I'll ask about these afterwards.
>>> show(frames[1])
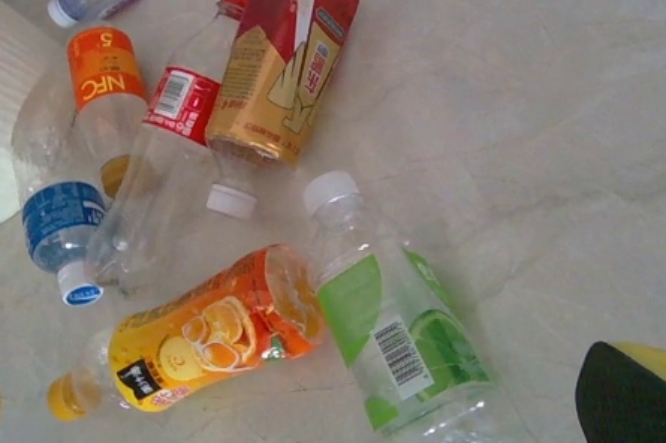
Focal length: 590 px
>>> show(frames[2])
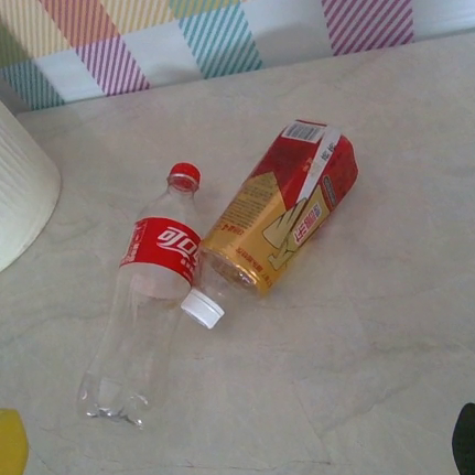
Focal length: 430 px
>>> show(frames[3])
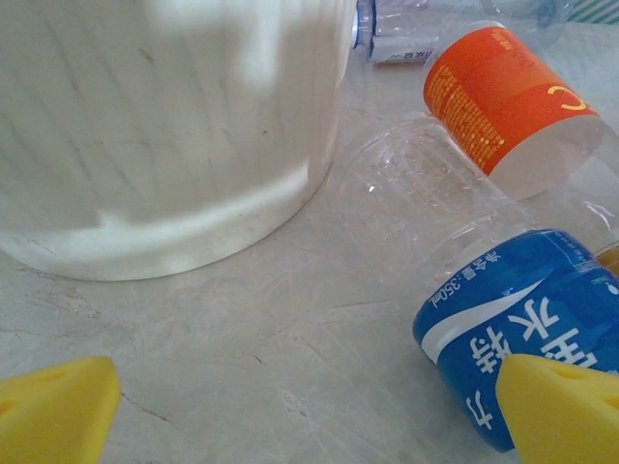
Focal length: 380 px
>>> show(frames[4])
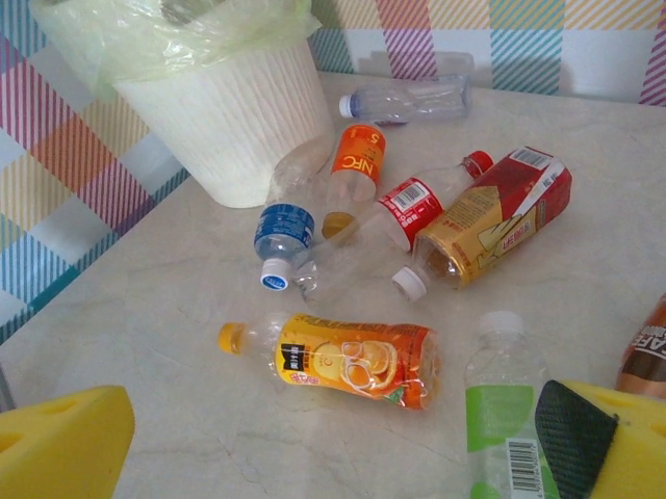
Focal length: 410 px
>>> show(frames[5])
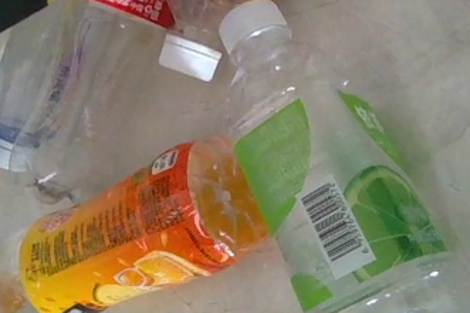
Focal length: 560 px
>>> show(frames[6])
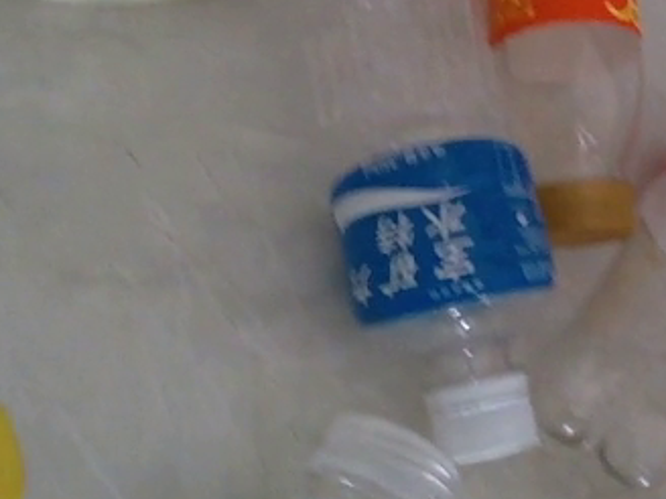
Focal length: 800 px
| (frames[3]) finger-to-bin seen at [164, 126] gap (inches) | 3 |
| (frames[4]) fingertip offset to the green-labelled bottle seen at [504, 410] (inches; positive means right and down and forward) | +4, +5, +5 |
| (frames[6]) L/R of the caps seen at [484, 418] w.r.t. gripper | right |
